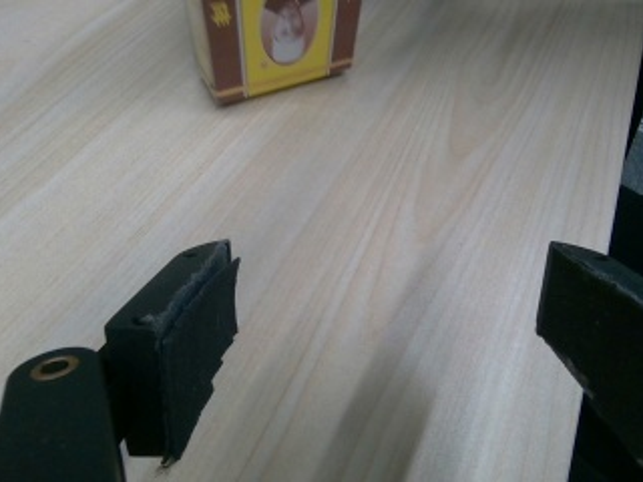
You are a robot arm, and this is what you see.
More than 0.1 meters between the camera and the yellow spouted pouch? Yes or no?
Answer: Not in the image.
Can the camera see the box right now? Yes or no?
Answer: Yes.
